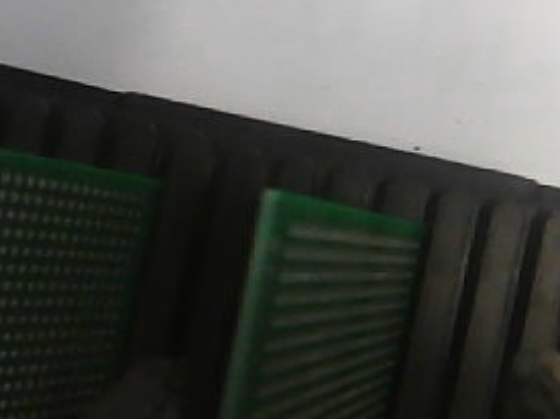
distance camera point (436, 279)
In this image, the depth of point (436, 279) is roughly 17.3 centimeters.
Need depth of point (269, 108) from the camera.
Relative to the camera, point (269, 108) sits at a depth of 21.2 centimeters.
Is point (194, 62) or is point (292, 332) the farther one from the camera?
Measured from the camera, the farther of point (194, 62) and point (292, 332) is point (194, 62).
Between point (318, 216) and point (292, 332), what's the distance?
The direct distance between point (318, 216) and point (292, 332) works out to 1.4 centimeters.
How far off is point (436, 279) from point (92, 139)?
The estimated distance from point (436, 279) to point (92, 139) is 6.5 centimeters.
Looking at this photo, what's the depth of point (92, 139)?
The distance from the camera to point (92, 139) is 17.6 centimeters.
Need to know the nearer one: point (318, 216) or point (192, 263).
Of the two, point (318, 216) and point (192, 263), the one nearest the camera is point (318, 216).
